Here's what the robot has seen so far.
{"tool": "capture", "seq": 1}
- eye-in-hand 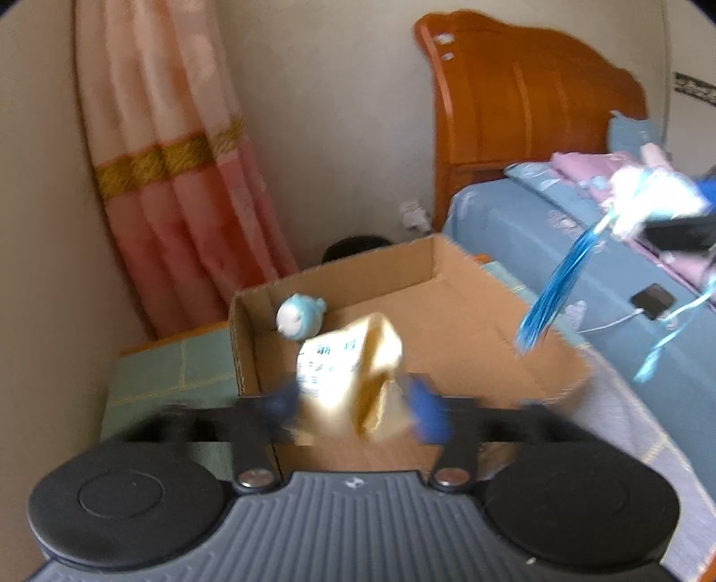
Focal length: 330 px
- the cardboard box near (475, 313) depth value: 14 inches
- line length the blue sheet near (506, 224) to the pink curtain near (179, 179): 31 inches
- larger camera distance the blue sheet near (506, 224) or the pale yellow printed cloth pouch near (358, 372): the blue sheet
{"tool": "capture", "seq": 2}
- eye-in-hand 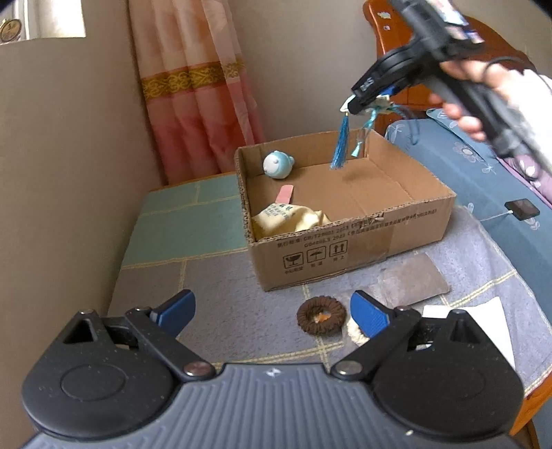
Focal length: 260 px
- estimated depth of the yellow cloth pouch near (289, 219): 12 inches
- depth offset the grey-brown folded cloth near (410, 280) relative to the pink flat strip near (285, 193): -6 inches
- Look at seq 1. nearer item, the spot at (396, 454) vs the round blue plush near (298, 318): the spot at (396, 454)
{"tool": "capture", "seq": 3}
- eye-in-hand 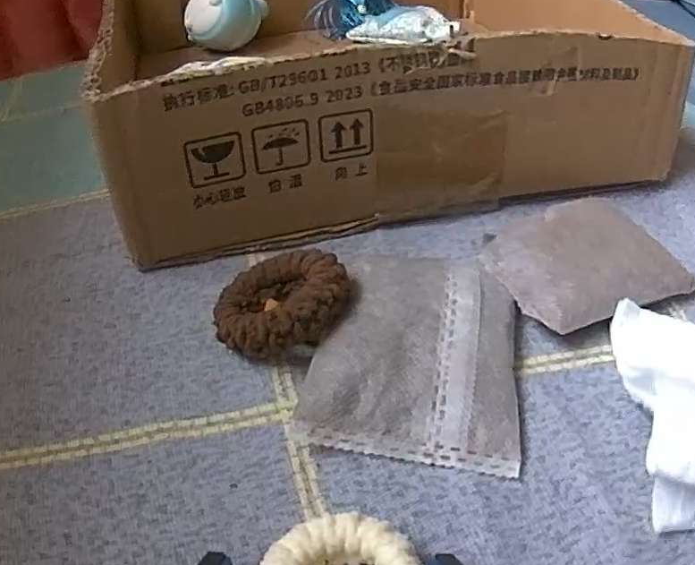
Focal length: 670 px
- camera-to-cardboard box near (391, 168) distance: 10 inches
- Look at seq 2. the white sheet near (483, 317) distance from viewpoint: 8 inches
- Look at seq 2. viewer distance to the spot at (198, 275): 12 inches
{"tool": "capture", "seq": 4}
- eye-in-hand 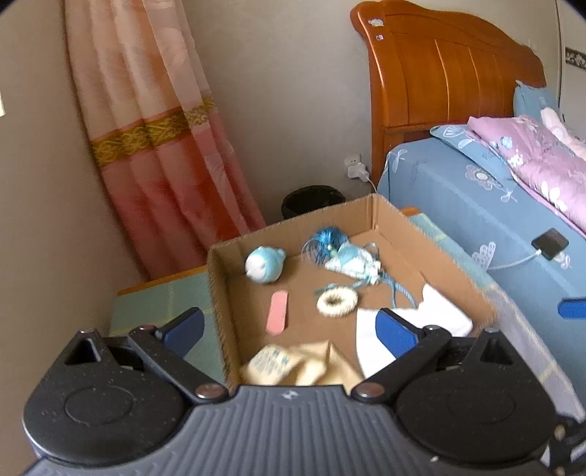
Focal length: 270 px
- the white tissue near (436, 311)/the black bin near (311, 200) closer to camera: the white tissue
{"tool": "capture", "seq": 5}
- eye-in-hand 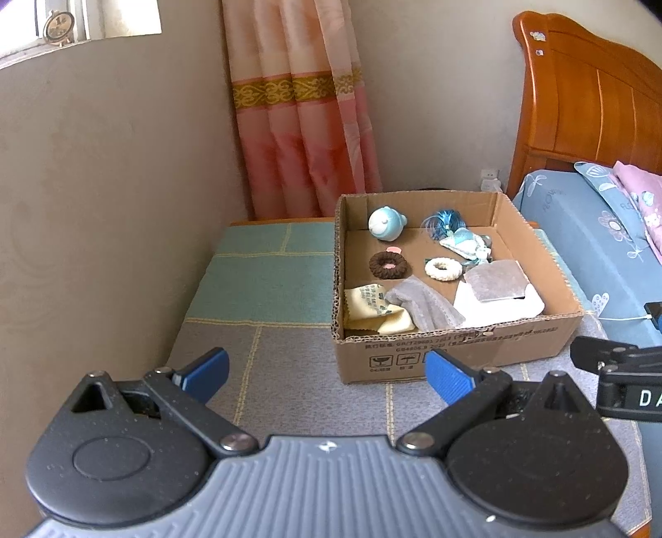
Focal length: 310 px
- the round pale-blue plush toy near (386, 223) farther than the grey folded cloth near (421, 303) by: 4 inches
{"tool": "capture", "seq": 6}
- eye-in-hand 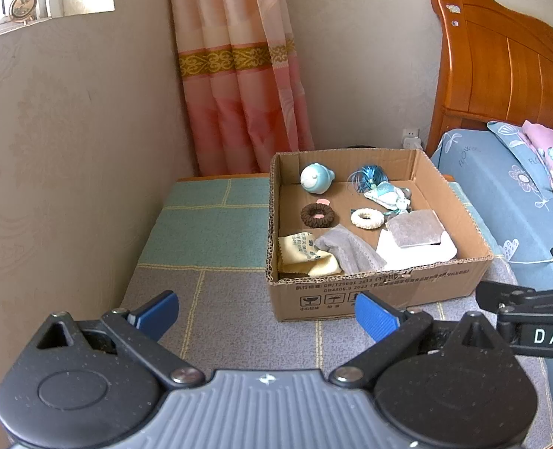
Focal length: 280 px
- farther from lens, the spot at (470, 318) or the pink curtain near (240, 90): the pink curtain near (240, 90)
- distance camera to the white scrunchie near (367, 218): 15 inches
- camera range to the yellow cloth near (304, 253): 12 inches
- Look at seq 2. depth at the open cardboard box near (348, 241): 10 inches
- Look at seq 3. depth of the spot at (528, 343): 9 inches
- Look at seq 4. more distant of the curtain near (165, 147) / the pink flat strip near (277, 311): the curtain
